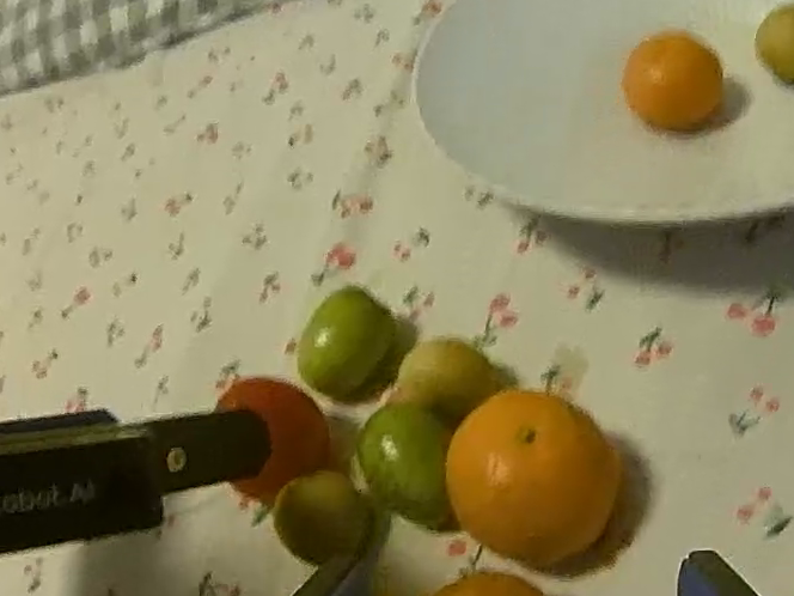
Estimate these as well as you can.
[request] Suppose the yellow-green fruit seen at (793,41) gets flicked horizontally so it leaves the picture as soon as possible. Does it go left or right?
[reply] Right.
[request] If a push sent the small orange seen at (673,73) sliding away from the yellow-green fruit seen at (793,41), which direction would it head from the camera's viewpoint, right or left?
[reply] Left.
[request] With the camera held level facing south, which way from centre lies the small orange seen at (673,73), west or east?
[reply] West.
